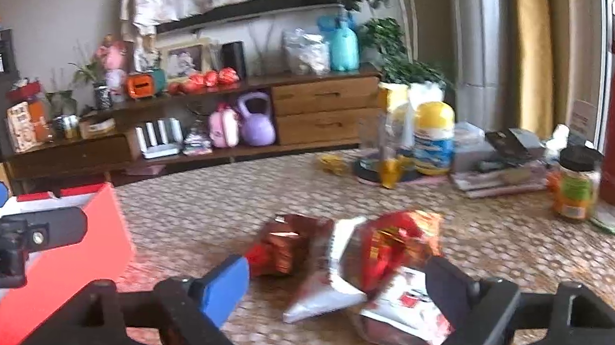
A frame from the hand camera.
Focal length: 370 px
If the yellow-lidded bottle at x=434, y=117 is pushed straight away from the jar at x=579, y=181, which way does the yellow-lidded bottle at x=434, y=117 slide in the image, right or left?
left
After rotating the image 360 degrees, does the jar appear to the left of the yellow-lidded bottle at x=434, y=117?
no
